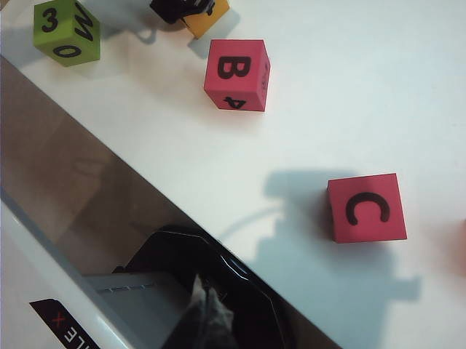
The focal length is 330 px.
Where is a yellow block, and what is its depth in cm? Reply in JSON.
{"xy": [198, 23], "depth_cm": 35.7}
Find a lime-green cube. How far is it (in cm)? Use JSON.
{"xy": [67, 30], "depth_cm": 35.7}
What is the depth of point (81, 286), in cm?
37.5
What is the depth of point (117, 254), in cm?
116.4
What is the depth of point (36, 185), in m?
1.28
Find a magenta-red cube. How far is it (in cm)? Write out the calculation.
Position in the image: (238, 63)
Endpoints: (235, 109), (239, 39)
Span in the image = √((239 - 235)² + (109 - 39)²) = 70 px
True span ≈ 6.7 cm
Distance = focal length × true span / span in the image = 330 × 6.7 / 70 = 31.6 cm
